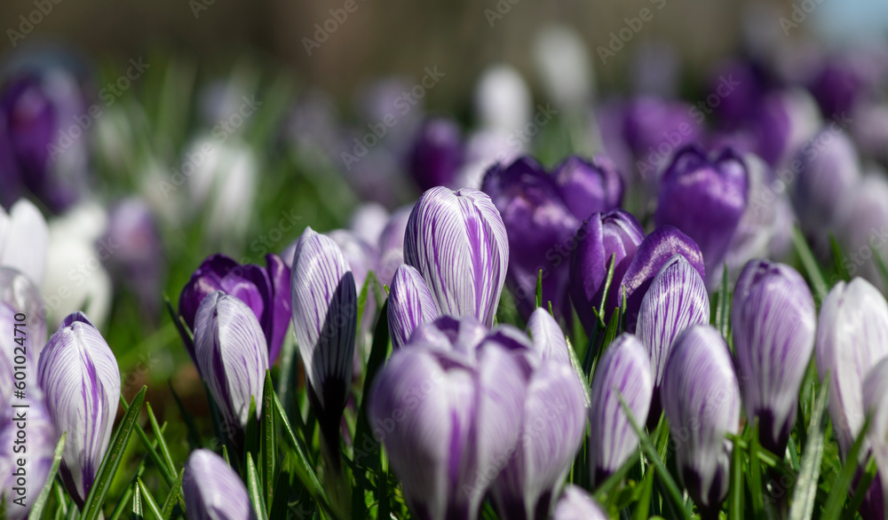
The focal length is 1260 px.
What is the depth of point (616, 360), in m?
0.252
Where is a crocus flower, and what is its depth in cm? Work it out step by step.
Location: (324, 323)
Edges: (310, 227), (333, 445)
Span in the image = √((333 - 310)² + (445 - 227)²) = 219 px
Physical span ≈ 5.1 cm
Distance = focal length · physical span / span in the image = 1260 · 5.1 / 219 = 29.3 cm
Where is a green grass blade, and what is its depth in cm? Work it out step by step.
Location: (811, 461)
Edges: (800, 517), (827, 376)
Span in the image = √((827 - 800)² + (517 - 376)²) = 144 px
Physical span ≈ 2.9 cm
Distance = focal length · physical span / span in the image = 1260 · 2.9 / 144 = 25.4 cm
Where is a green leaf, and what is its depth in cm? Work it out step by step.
Location: (268, 439)
Edges: (266, 370), (268, 503)
Span in the image = √((268 - 266)² + (503 - 370)²) = 133 px
Physical span ≈ 3.0 cm
Distance = focal length · physical span / span in the image = 1260 · 3.0 / 133 = 28.4 cm
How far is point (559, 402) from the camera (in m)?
0.236
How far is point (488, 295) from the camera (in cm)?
29.1
